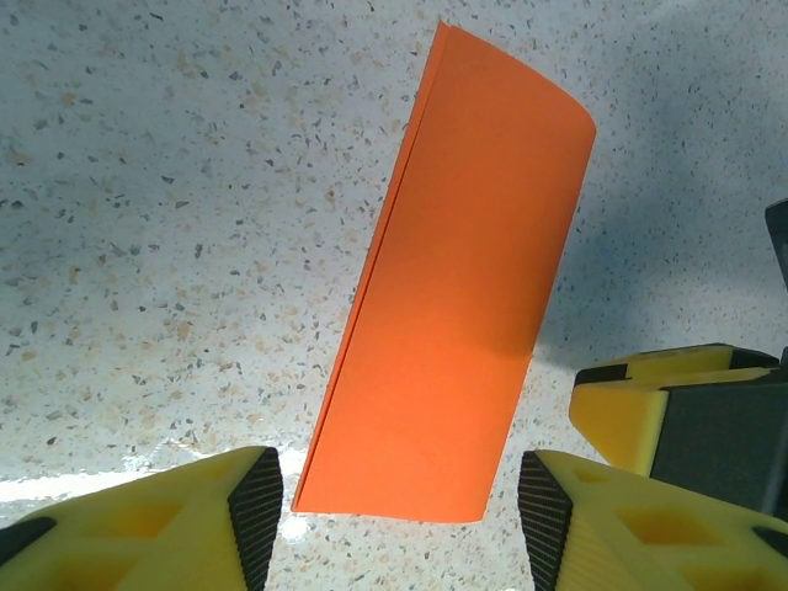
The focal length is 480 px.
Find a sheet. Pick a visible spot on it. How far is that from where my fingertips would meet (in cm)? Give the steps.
Where the fingertips would meet: pixel (400, 470), depth ~ 9.3 cm
Sheet: pixel (456, 308), depth ~ 20.0 cm
Forward = object depth - fingertip depth = 20.0 - 9.3 = 10.7 cm
Right of the fingertips ~ 2.5 cm
Down from the fingertips ~ -2.9 cm
Distance = sqrt(forward**2 + right**2 + down**2) = sqrt(10.7**2 + 2.5**2 + (-2.9)**2) = 11.4 cm
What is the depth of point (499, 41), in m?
0.20
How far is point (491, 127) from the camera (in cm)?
19.9
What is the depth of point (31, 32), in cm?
11.8
